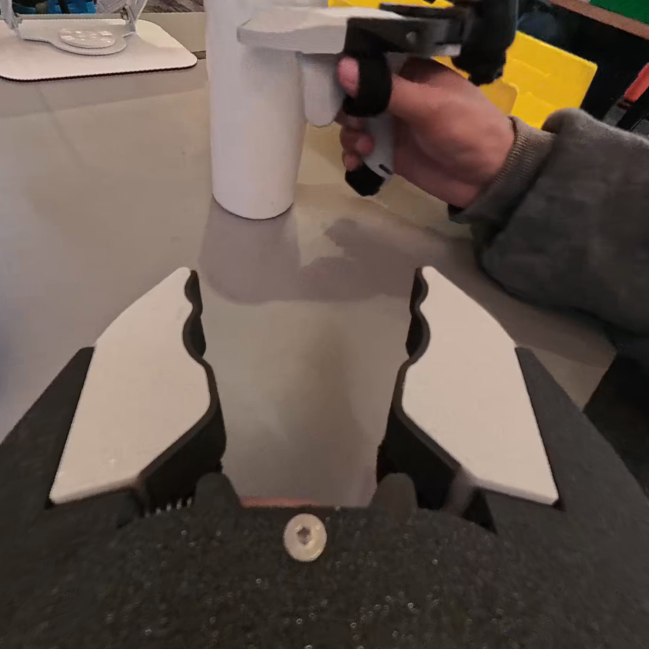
Operator: So how far away from us is pixel x=427, y=408 in this picture? [m]
Robot: 0.075 m
Operator: Which one is more in the foreground, pixel x=54, y=67 or pixel x=530, y=271?
Robot: Pixel x=530, y=271
Operator: Give an estimate of the distance between pixel x=427, y=408 and pixel x=409, y=539. [m]
Robot: 0.028 m
Operator: distance camera pixel x=529, y=430
[m]
Robot: 0.072 m
